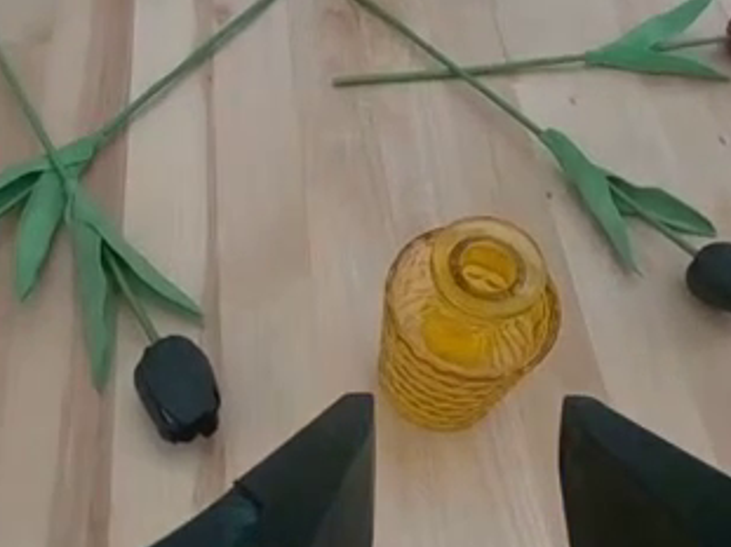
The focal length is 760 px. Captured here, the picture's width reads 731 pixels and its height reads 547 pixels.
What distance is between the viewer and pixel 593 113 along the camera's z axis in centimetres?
48.2

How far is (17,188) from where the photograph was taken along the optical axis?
395 mm

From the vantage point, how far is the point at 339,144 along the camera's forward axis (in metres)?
0.441

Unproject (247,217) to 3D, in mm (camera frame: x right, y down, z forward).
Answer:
(-62, -30, 408)

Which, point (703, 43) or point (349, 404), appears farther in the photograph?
point (703, 43)

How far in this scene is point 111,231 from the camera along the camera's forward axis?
374 millimetres

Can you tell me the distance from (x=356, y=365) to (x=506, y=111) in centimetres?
20.1

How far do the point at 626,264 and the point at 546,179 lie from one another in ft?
0.226

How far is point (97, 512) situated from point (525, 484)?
18.7cm

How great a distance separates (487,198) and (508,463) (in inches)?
6.13

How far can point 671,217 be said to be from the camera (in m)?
0.440

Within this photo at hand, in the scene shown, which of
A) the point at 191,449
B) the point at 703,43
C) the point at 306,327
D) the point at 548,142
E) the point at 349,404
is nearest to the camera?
the point at 349,404

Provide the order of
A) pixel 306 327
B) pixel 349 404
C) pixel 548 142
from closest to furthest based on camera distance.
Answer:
pixel 349 404, pixel 306 327, pixel 548 142

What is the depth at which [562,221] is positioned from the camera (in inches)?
17.00

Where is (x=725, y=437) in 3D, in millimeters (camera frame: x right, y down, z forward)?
(180, 82, 370)

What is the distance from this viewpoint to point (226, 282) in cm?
38.4

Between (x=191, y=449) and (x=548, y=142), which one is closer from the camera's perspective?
(x=191, y=449)

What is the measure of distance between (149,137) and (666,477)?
0.394 m

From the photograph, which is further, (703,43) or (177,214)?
(703,43)

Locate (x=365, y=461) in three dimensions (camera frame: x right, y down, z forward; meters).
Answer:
(0.000, 0.021, 0.086)

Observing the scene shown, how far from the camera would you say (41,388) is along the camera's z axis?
344 millimetres

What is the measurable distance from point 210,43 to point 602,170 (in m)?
0.249

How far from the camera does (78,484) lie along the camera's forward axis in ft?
1.060
